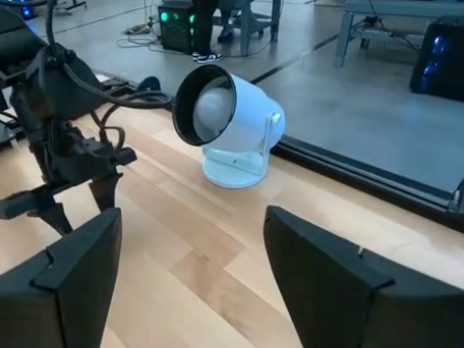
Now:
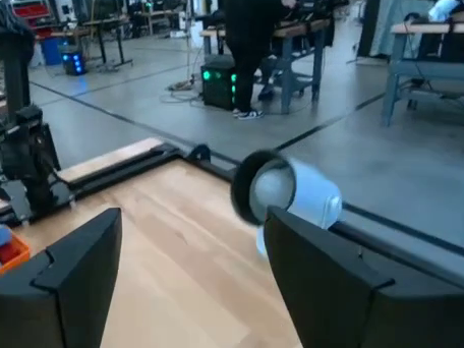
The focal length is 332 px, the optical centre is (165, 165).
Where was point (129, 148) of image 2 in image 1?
hidden
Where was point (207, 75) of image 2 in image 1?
[164, 17]
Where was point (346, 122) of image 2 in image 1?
[302, 63]
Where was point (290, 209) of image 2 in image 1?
[230, 126]
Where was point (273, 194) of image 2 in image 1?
[215, 114]
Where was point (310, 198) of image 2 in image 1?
[252, 115]
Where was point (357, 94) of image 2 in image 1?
[315, 34]
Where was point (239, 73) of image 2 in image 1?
[197, 14]
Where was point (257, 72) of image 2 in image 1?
[217, 13]
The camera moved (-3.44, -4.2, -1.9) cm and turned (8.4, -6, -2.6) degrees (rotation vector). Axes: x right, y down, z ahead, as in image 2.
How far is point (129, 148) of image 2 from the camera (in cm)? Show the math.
Same point in image 1: hidden, so can't triangulate
Estimated depth ≈ 99.0 cm
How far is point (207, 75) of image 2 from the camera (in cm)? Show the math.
Same point in image 1: (164, 17)
Lens distortion: small
With the camera's turn undone = (164, 17) rotated by (-8.4, 6, 2.6) degrees = (203, 72)
Parallax in x = 203 − 207 = -4 px, too small to triangulate
Estimated depth ≈ 384.7 cm
